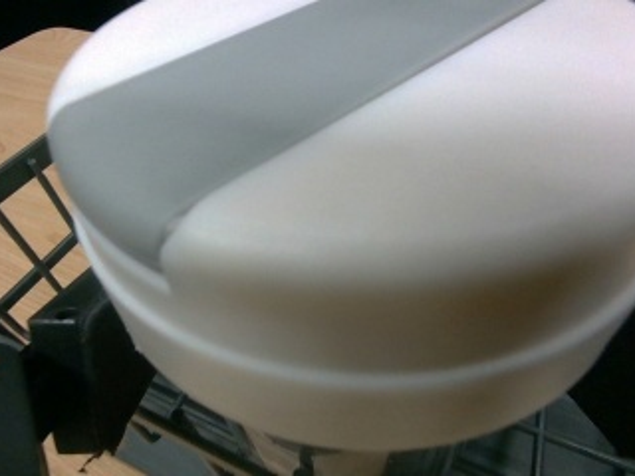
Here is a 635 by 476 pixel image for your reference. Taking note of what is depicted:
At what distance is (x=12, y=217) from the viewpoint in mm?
267

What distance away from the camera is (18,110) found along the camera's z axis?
1.178ft

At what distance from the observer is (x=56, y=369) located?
0.210ft

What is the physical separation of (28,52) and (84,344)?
505mm

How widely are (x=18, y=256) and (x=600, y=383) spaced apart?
28.1 cm

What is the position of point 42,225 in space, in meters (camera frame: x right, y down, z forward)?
(-0.172, -0.008, 0.262)

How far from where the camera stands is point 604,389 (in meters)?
0.073

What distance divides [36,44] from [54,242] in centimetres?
32.1

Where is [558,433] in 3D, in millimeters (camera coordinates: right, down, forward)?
(95, 77, 172)

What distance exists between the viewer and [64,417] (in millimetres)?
66

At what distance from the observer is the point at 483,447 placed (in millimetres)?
171

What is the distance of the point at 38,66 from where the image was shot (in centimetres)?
41.4

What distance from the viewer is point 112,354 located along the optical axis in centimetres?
6.9

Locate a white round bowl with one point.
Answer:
(397, 229)
